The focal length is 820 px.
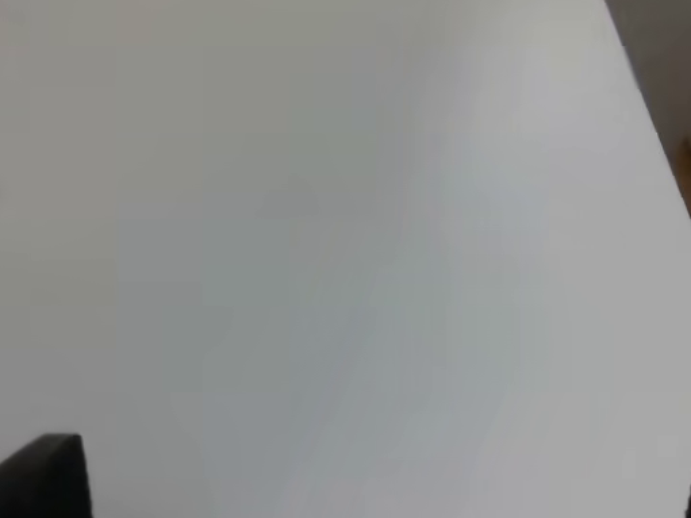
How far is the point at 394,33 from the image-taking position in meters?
0.527

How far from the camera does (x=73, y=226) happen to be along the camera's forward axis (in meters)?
0.437

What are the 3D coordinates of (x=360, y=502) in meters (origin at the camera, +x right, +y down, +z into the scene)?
(0.007, 0.109, 0.368)

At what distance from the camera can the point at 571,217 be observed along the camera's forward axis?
463mm

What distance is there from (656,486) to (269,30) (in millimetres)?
343

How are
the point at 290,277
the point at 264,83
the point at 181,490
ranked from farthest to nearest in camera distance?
the point at 264,83 > the point at 290,277 > the point at 181,490

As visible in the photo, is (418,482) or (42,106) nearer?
(418,482)

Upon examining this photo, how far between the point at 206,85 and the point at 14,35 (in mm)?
116

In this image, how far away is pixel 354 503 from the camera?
1.206ft

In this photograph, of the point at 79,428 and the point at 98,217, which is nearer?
the point at 79,428

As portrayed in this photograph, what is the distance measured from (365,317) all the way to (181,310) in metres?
0.092

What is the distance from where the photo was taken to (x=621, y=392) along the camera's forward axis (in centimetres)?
40.5

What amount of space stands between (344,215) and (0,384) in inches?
7.46

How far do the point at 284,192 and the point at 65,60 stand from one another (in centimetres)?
15.5

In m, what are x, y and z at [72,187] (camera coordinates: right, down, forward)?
(-0.145, -0.038, 0.450)

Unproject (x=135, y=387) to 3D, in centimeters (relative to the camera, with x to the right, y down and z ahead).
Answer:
(-9.9, 6.1, 39.2)

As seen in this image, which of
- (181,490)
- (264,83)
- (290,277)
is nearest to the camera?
(181,490)

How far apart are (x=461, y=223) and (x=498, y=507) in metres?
0.158

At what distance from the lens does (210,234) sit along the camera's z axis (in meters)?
0.440

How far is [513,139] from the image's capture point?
490 mm

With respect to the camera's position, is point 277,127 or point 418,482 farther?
point 277,127

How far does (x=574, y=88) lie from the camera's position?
20.29 inches

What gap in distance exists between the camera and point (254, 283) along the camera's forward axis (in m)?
0.427
